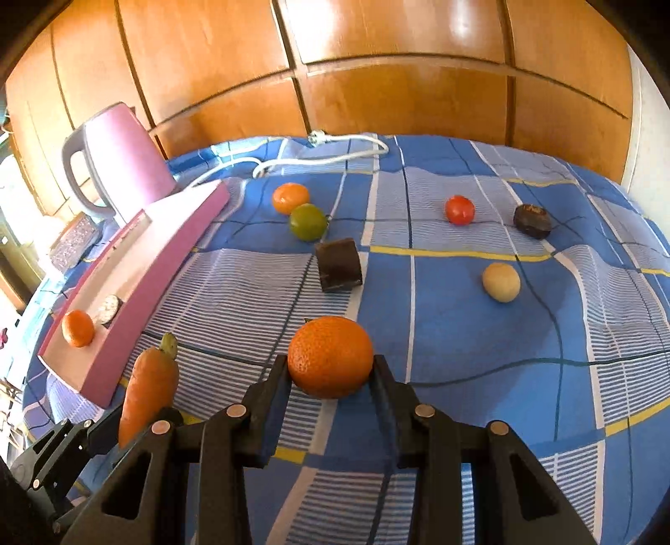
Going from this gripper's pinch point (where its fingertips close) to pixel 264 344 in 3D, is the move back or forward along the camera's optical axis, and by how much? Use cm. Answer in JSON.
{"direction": "forward", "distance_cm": 2.7}

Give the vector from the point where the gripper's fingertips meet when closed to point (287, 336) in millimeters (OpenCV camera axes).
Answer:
(-27, -9, 30)

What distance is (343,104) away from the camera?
37.4cm

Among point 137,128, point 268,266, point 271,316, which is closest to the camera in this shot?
point 271,316

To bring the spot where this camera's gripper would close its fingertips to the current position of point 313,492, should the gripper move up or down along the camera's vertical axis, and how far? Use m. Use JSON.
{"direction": "down", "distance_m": 0.055}

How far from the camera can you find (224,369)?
0.485 feet

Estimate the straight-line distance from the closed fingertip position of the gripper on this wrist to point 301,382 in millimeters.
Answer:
28

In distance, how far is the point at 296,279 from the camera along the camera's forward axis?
0.194 meters

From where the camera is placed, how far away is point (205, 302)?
0.193 meters

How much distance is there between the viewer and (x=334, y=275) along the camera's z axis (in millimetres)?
158

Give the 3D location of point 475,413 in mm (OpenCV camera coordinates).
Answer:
(72, 60, 102)

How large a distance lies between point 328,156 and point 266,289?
0.828ft

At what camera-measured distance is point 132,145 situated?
0.287 metres

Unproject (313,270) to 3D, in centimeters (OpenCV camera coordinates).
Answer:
(-1.2, -1.6, 19.8)

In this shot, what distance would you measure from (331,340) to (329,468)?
6.2cm

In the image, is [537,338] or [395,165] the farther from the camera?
[395,165]

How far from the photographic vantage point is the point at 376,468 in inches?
3.76

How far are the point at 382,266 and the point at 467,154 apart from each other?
0.915ft

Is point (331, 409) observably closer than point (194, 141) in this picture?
Yes

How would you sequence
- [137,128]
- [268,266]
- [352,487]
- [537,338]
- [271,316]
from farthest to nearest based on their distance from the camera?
[137,128] → [268,266] → [271,316] → [537,338] → [352,487]

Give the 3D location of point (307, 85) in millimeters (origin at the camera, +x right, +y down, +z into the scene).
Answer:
(-38, -373, 356)

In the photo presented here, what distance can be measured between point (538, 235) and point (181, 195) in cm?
44.0

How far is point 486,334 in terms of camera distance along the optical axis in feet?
0.434

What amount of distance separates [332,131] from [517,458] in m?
0.514

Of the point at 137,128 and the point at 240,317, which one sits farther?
the point at 137,128

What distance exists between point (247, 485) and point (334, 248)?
0.146m

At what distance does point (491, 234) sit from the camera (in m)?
0.193
